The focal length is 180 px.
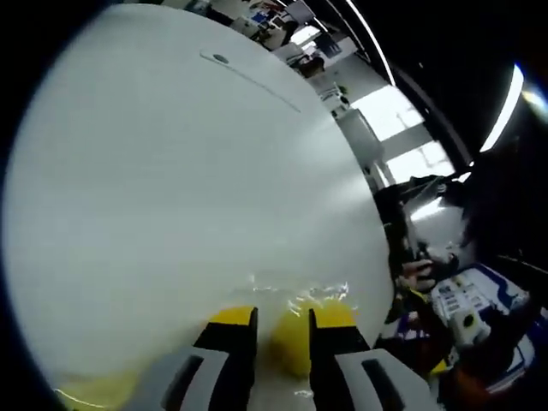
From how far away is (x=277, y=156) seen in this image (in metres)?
0.236

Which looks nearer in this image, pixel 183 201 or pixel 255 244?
pixel 183 201

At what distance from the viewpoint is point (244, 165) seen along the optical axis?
0.180 m

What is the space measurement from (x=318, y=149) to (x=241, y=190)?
278 millimetres

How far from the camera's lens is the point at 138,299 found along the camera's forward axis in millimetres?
71

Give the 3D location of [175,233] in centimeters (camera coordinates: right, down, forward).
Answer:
(-7.1, 0.8, 10.6)

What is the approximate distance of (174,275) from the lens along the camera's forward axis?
9.5 centimetres

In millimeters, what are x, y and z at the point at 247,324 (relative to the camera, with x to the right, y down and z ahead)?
(-18, 53, 81)

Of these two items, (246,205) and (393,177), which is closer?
(246,205)

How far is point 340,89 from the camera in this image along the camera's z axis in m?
3.177

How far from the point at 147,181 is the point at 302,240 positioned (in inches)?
6.64

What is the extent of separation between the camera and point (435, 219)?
113.32 inches

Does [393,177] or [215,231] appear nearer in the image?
[215,231]

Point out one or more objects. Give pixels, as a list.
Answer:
- round block (289, 350)

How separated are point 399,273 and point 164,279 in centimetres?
68.6

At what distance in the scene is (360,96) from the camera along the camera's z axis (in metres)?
3.841

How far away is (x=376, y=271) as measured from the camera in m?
0.399

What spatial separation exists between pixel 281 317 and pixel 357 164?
72.6 cm
